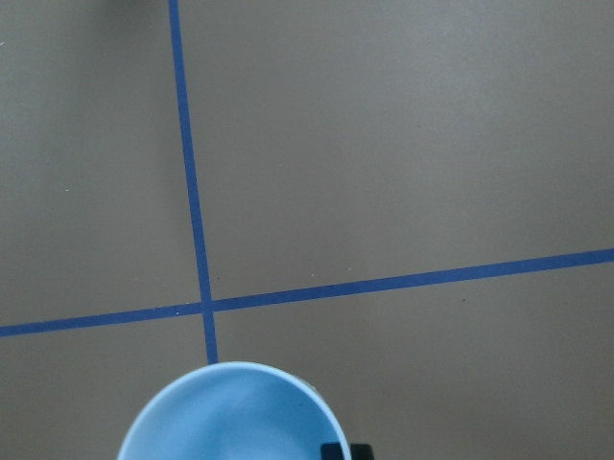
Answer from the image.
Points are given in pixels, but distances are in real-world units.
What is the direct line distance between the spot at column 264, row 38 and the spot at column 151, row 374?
12.8 in.

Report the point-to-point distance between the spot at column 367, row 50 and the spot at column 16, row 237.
15.1 in.

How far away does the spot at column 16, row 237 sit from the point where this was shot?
17.3 in.

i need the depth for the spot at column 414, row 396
14.0 in.

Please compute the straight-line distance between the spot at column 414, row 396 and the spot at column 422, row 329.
2.1 in.

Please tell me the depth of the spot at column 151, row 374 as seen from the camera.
15.7 in.

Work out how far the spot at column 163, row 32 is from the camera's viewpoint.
16.9 in.

